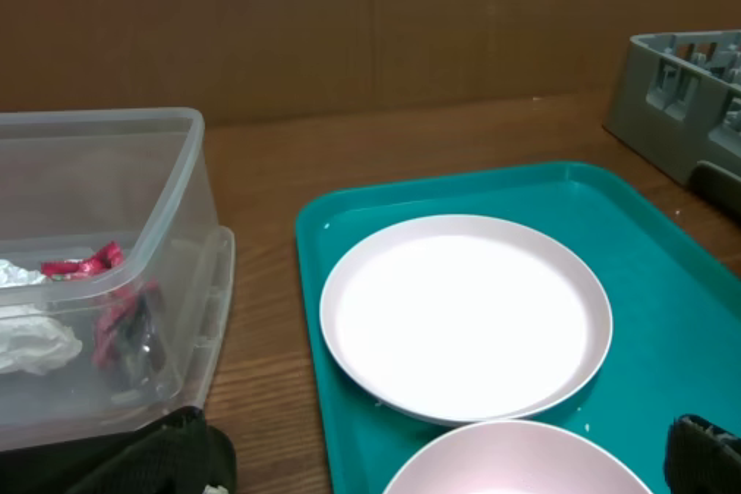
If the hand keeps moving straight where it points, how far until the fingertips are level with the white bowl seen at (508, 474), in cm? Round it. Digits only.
8
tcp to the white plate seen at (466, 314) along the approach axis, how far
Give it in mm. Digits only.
203
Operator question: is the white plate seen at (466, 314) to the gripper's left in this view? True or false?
false
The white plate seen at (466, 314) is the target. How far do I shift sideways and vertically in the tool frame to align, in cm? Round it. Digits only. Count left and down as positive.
[-2, 10]
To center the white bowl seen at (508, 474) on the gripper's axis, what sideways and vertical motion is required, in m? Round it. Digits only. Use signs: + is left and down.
[-0.03, 0.11]
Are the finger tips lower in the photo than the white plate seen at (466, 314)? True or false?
true
